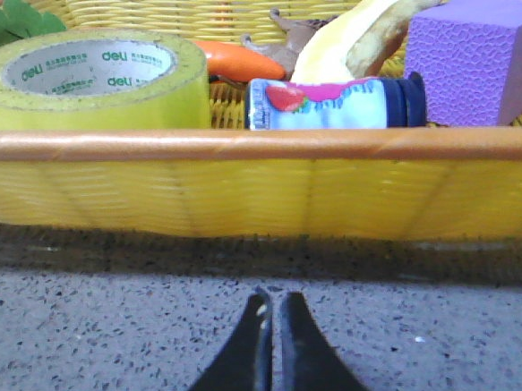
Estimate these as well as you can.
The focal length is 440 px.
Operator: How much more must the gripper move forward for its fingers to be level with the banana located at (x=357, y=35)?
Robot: ~194 millimetres
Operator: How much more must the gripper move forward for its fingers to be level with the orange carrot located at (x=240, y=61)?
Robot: ~210 millimetres
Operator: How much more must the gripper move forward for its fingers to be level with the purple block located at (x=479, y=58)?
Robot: ~149 millimetres
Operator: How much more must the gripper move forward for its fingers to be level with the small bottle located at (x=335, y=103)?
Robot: ~102 millimetres
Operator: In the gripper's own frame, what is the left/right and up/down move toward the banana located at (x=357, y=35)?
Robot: Right: 56 millimetres, up: 74 millimetres
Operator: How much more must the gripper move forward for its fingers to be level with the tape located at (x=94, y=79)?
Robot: ~173 millimetres
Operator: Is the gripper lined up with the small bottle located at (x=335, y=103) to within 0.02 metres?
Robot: Nope
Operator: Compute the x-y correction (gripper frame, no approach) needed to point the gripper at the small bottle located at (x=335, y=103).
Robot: Right: 30 millimetres, up: 45 millimetres
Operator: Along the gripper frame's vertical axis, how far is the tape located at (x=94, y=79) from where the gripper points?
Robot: Up: 49 millimetres
